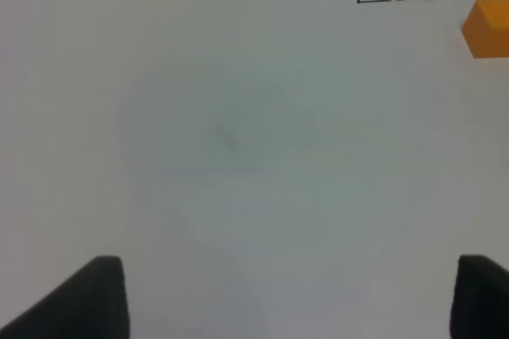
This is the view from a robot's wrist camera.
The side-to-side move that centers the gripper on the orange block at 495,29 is 18.9 cm right.
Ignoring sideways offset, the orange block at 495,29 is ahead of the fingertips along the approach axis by 36.7 cm.
